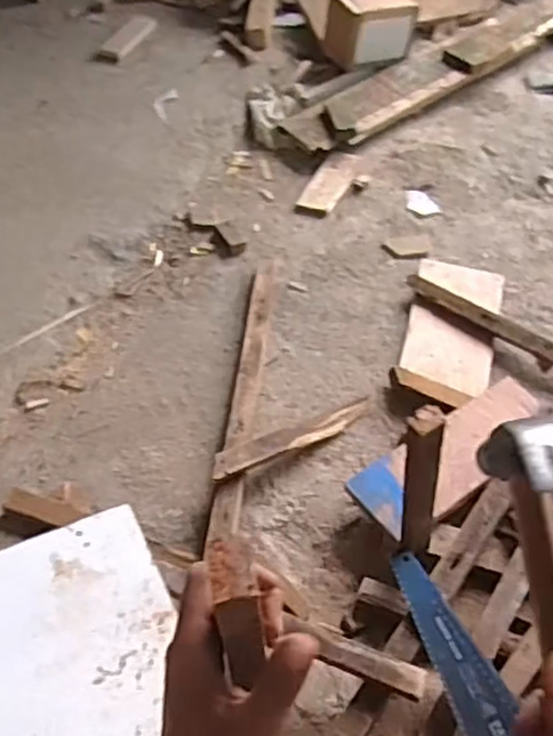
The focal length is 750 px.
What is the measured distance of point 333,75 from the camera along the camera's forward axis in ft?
5.07

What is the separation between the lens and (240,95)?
1.51m

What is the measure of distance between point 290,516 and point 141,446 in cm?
22.8

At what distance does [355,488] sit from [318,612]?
0.15 metres

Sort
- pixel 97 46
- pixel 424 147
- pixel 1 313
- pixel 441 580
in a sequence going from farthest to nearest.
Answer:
pixel 97 46
pixel 424 147
pixel 1 313
pixel 441 580

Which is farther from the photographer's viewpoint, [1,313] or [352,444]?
[1,313]

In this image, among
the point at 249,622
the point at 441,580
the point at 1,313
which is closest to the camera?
the point at 249,622

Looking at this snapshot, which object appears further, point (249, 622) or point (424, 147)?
point (424, 147)

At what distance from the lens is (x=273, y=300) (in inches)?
46.68

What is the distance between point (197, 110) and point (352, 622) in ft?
3.41

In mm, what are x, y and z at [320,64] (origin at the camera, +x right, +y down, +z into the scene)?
(92, -619, 1575)

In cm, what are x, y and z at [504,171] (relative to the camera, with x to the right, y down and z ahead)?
(42.6, -36.5, 141.1)

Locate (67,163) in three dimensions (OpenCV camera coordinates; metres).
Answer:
(-0.370, -0.362, 1.383)

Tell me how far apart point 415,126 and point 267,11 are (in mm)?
430

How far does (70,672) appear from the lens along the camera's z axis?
560 mm

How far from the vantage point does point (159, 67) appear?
1.58 metres

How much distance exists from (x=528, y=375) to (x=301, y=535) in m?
0.41

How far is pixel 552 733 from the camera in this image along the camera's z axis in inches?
13.11

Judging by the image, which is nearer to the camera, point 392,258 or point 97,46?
point 392,258

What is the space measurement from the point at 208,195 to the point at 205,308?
0.26 meters

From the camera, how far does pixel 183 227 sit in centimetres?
129.0

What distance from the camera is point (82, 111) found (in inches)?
59.14

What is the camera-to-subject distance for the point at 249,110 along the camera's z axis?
1473 millimetres
